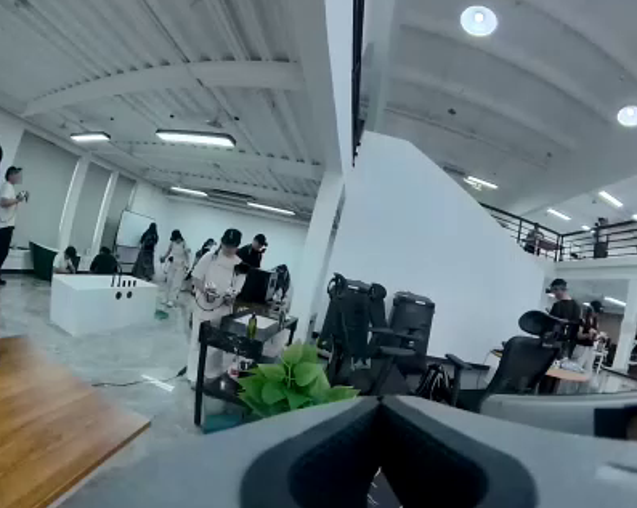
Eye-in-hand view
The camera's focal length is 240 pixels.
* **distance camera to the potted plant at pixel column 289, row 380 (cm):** 40
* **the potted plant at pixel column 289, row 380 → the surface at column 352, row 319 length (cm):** 267
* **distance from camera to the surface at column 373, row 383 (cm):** 140
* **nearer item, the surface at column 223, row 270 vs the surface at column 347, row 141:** surface at column 223, row 270
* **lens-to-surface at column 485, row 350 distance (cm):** 337
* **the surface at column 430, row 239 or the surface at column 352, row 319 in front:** surface at column 352, row 319
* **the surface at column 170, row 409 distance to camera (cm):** 189
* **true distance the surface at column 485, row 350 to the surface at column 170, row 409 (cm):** 457
